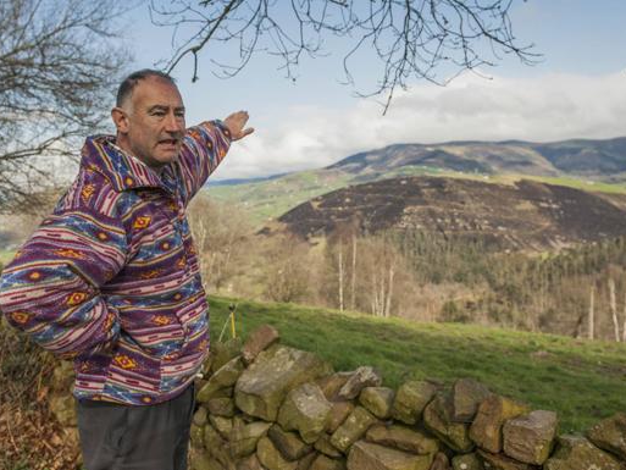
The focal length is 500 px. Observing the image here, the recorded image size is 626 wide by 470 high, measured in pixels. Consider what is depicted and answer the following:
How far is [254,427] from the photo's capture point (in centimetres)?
405

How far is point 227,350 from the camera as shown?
4.71 metres

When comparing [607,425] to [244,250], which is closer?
[607,425]

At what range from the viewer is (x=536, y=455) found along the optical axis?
2866 millimetres

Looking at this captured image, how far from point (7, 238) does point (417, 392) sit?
221ft

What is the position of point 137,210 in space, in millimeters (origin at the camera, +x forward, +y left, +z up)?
(1731, 606, 84)

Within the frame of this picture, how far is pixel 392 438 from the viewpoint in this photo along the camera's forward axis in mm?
3419

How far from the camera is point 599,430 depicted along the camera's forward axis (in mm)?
2865

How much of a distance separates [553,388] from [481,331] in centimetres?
1275

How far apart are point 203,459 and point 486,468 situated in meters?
2.53

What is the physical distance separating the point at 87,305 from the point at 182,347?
46cm

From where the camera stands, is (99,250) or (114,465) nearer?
(99,250)

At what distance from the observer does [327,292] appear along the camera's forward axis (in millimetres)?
54487

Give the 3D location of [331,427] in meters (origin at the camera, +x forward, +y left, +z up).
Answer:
(3.72, -0.14, -1.43)

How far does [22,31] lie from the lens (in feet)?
32.3

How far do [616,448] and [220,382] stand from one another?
3010 mm

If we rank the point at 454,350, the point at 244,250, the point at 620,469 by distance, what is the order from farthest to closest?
1. the point at 244,250
2. the point at 454,350
3. the point at 620,469

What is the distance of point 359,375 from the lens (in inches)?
153

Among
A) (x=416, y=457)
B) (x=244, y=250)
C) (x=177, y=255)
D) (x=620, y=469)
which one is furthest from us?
(x=244, y=250)

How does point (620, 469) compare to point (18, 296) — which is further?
point (620, 469)

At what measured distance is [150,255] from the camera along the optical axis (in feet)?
5.83

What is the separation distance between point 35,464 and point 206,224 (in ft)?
122

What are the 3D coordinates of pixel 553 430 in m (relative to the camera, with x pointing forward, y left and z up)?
(2.95, -1.42, -1.16)
